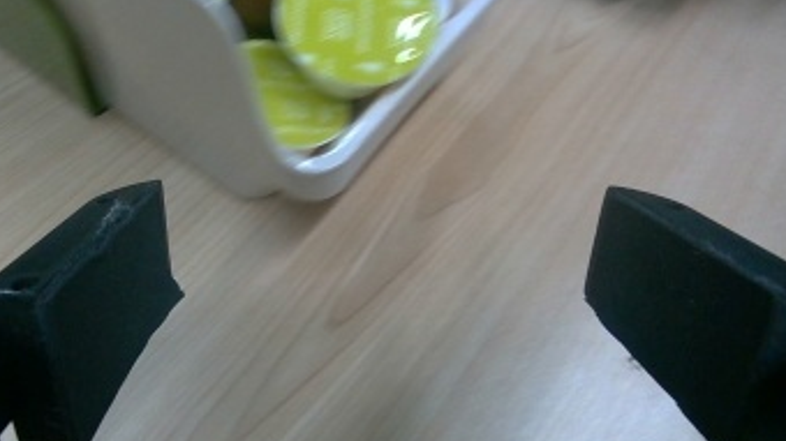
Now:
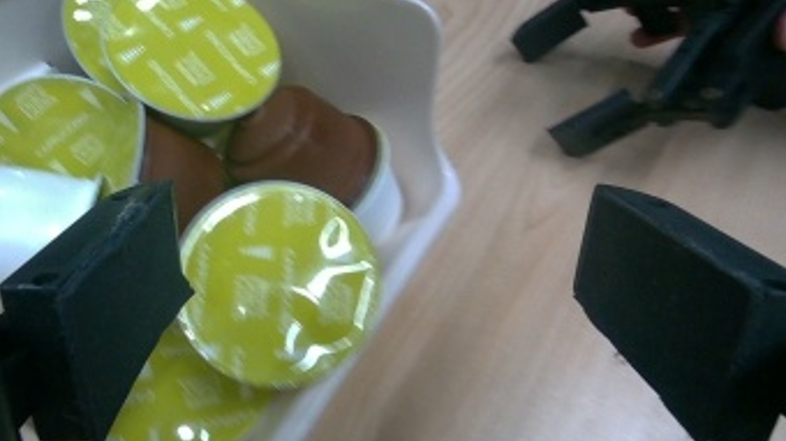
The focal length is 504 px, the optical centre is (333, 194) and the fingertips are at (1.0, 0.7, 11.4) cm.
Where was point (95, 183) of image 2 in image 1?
out of view
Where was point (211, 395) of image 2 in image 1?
[304, 113]
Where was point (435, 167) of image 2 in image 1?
out of view
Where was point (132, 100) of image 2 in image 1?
out of view
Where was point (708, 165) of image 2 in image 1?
[735, 3]
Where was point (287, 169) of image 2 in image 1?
out of view
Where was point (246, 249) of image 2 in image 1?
out of view
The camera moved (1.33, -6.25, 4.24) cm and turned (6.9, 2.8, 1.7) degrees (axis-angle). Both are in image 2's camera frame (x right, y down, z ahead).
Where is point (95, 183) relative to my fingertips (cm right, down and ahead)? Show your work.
Match in image 1: out of view, so can't triangulate
Estimated depth: about 15.5 cm
Right of the camera = (x - centre x) * depth / focal length = (95 - 333) * 15.5 / 504 = -7.3 cm
Down from the camera = (y - centre y) * depth / focal length = (183 - 194) * 15.5 / 504 = -0.3 cm
From the fingertips = (right, down, depth) - fingertips = (-7.3, -0.3, 15.5) - (1.0, 0.7, 11.4) = (-8.3, -1.0, 4.1) cm
Would closing now pinch that exact spot? no
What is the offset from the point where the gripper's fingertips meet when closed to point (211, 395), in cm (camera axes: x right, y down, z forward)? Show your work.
Match in image 1: (304, 113)
Lens distortion: small
Without the rotation = (304, 113) rotated by (-6.9, -2.8, -1.7) degrees = (278, 175)
Shift in y = 175 - 395 = -220 px
Pixels from centre = 175 - 194 = -19 px
Depth = (focal length * move down - pixels from centre * move ahead) / shift = (504 * (-6.25) - (-19) * 4.24) / (-220) = (-3150 - (-80.56)) / (-220) = -3069.44 / (-220) = 14.0 cm
Right of the camera = (x - centre x) * depth / focal length = (211 - 333) * 14.0 / 504 = -3.4 cm
Down from the camera = (y - centre y) * depth / focal length = (395 - 194) * 14.0 / 504 = 5.6 cm
From the fingertips = (right, down, depth) - fingertips = (-3.4, 5.6, 14.0) - (1.0, 0.7, 11.4) = (-4.4, 4.9, 2.6) cm
Would closing now pinch that exact spot? no
